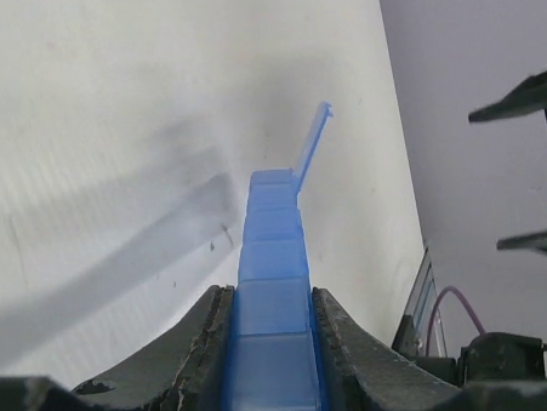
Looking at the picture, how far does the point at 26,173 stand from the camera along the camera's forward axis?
0.524ft

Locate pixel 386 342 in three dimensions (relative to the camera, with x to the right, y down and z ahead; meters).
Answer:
(0.120, 0.146, 0.498)

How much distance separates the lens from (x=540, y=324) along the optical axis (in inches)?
29.54

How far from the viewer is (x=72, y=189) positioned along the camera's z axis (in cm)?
17.5

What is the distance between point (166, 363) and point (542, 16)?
696 millimetres

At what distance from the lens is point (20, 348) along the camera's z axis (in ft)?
0.49

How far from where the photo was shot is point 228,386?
0.10 meters

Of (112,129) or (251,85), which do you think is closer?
(112,129)

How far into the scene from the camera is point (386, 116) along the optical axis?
1.975ft

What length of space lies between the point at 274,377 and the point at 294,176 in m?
0.13

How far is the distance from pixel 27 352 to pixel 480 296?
2.497ft

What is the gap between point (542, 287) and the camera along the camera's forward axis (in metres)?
0.73

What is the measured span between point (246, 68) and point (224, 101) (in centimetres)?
4.0

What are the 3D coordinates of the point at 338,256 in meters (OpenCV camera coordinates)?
(0.056, 0.044, 0.405)

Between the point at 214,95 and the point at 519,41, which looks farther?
the point at 519,41

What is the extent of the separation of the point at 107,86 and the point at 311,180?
0.20 m

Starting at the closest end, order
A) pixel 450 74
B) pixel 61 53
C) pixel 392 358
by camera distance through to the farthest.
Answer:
pixel 392 358
pixel 61 53
pixel 450 74

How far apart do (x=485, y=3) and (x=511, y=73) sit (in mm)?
97

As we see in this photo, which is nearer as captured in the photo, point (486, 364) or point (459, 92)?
point (486, 364)

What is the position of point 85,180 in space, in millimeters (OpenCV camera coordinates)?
(-71, -10, 181)

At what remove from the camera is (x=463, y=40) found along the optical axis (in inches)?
25.90

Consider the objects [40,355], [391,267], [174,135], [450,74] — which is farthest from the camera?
[450,74]

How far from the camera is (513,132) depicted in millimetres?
673
